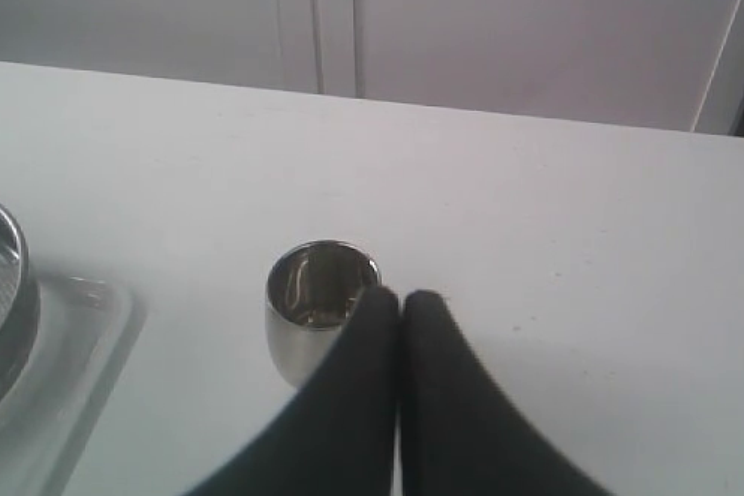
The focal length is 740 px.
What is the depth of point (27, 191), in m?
0.625
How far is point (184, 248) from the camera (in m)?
0.576
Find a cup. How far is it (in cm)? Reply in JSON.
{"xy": [318, 282], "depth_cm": 48.4}
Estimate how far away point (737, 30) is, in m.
1.069
